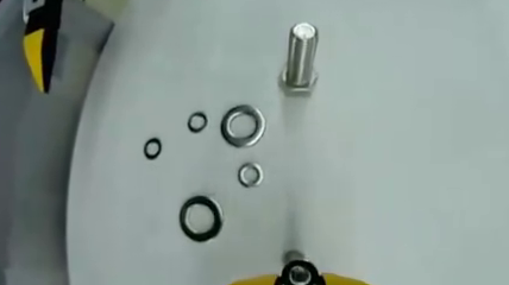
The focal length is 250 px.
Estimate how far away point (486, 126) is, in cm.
21.4
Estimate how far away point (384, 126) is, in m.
0.207
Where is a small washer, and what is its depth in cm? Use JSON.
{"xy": [244, 109], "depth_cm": 20.5}
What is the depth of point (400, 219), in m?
0.189
